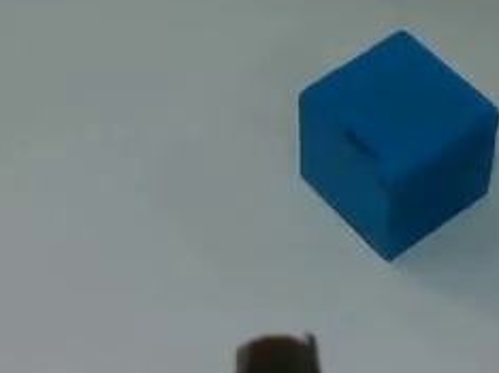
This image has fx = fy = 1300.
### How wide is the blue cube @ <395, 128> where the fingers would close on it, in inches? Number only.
2.7

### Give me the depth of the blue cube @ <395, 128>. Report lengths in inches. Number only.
17.1

